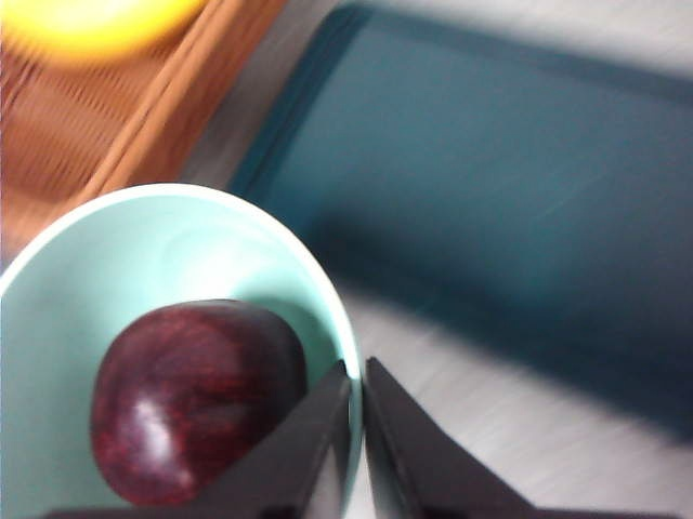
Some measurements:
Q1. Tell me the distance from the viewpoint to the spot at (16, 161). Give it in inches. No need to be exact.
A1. It's roughly 12 inches from the lens.

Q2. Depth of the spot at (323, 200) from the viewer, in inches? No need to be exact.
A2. Looks like 10 inches.

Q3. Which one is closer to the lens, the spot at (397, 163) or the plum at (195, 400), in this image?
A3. Closer: the plum at (195, 400)

